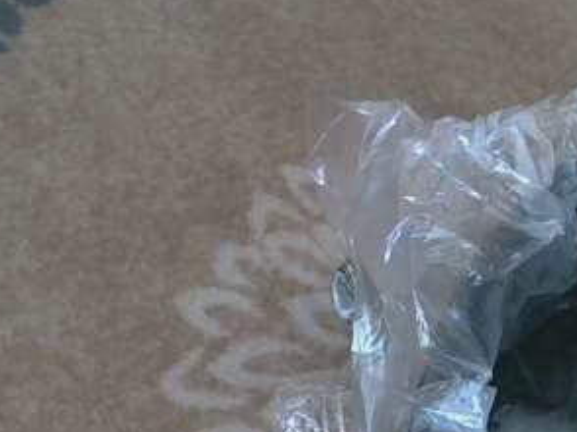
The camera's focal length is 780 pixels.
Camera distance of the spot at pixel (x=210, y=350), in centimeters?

50.0 cm.

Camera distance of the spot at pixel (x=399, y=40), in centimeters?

70.2 cm.

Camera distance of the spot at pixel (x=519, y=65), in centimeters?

70.6 cm.

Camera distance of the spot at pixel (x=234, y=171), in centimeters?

58.9 cm.

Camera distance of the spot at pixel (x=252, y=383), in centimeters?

49.0 cm.

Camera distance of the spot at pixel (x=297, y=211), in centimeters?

57.6 cm.

